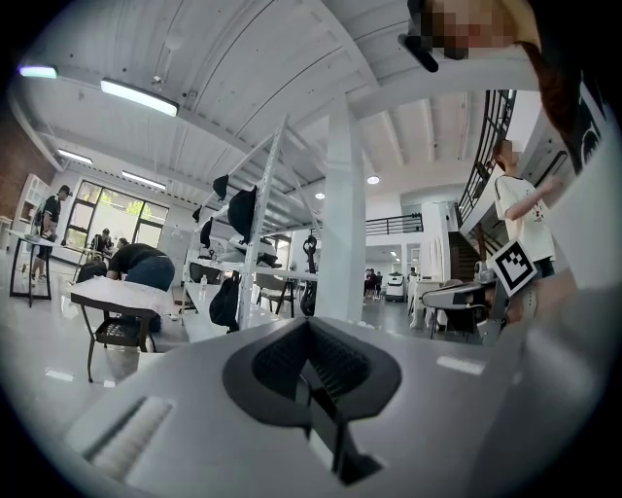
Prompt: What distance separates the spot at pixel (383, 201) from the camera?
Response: 617 centimetres.

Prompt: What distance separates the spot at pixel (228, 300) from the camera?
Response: 53 centimetres.

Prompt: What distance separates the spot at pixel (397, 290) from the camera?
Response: 488 centimetres.

